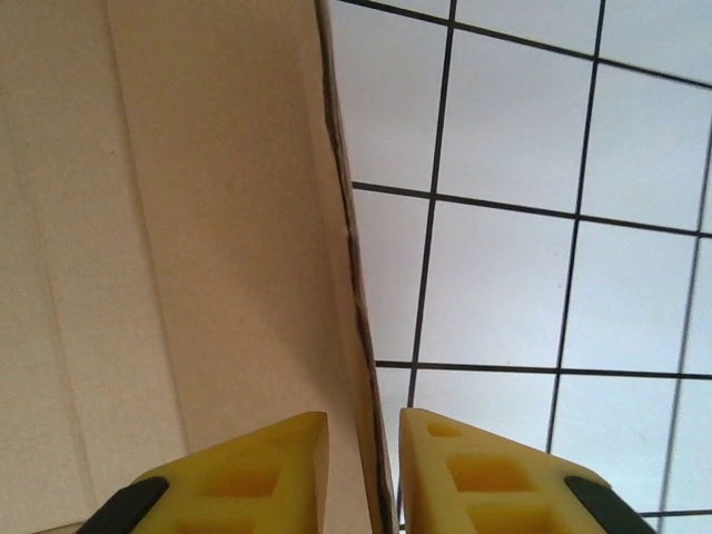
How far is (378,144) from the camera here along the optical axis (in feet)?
0.812

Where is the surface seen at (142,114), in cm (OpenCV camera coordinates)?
(-10.6, -7.9, 21.8)

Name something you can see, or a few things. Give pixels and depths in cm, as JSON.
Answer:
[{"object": "upright cardboard wall", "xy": [200, 224], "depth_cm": 22.7}]

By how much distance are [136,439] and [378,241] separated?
166 millimetres

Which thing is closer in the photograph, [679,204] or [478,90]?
[478,90]

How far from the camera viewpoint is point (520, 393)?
27.8 centimetres

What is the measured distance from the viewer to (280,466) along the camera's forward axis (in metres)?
0.068

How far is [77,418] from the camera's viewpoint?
0.720ft

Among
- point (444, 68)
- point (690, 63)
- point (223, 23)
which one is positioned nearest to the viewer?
point (223, 23)

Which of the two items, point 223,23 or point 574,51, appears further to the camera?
point 574,51

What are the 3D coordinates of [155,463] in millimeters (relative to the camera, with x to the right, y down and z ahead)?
(-105, 100, 228)

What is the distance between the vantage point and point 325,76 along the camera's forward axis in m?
0.237

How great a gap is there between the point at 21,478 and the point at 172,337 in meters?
0.098

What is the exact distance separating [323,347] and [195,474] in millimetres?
179

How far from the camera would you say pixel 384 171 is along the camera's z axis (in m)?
0.249

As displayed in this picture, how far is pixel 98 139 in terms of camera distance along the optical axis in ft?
0.705

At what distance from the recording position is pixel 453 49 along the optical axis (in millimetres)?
254

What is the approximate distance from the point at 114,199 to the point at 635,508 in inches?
15.22
